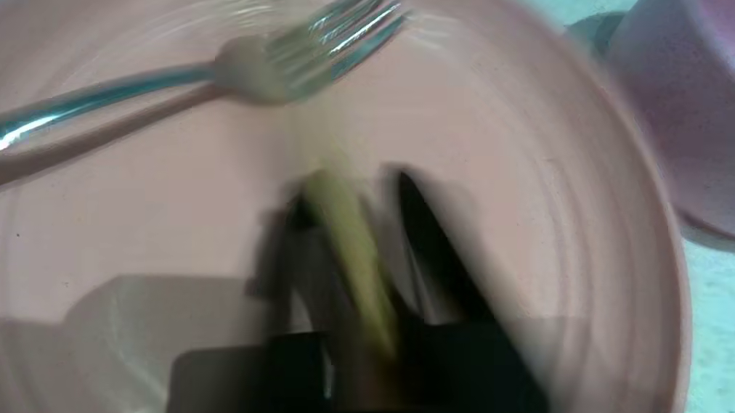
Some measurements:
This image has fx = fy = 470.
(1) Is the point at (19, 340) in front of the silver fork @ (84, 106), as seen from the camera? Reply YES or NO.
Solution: YES
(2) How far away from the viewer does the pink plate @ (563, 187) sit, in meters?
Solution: 0.152 meters
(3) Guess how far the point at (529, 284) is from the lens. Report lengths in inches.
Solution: 5.6 inches
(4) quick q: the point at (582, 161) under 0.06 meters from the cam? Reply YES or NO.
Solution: NO
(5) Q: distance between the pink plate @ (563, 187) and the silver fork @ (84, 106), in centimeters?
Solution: 14.9 centimeters
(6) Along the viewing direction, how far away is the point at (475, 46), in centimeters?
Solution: 16.1 centimeters
